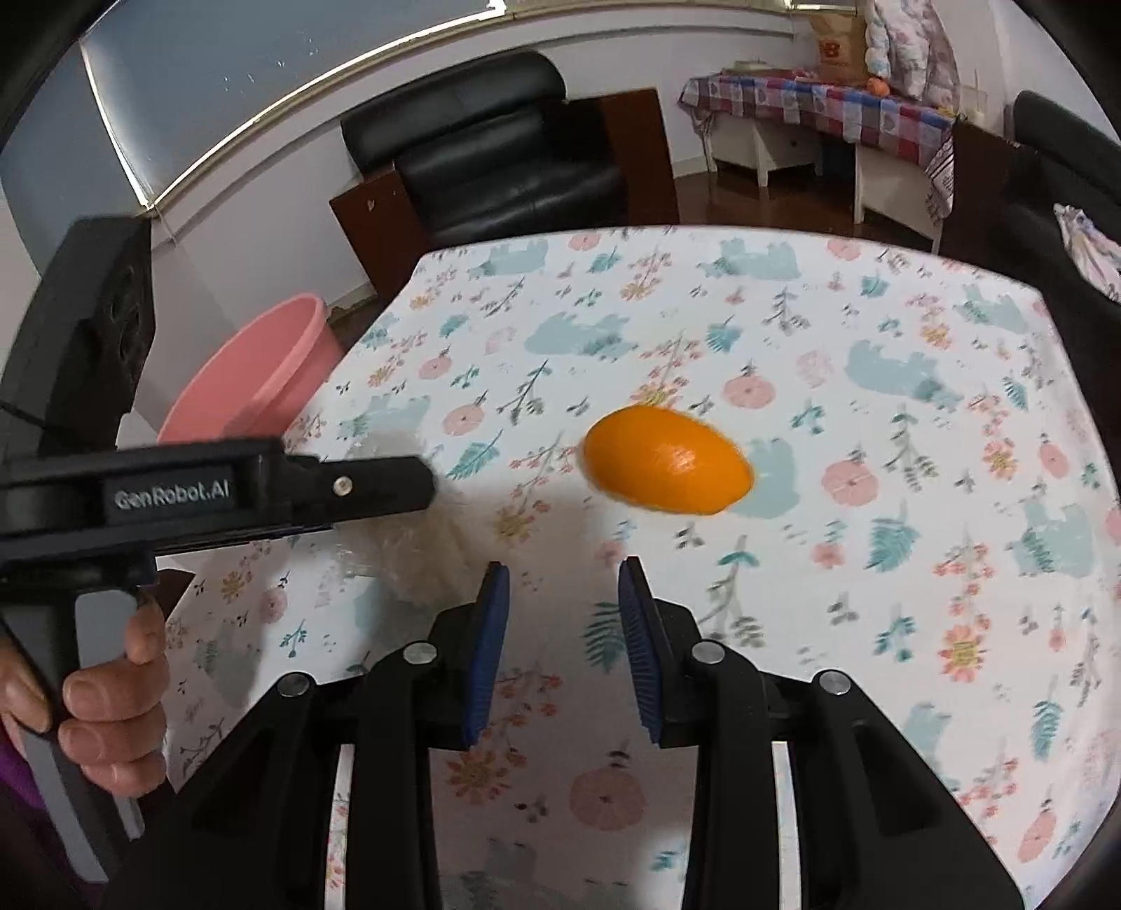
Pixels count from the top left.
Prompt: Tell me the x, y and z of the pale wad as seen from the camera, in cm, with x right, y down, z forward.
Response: (-6.0, 3.9, 17.2)

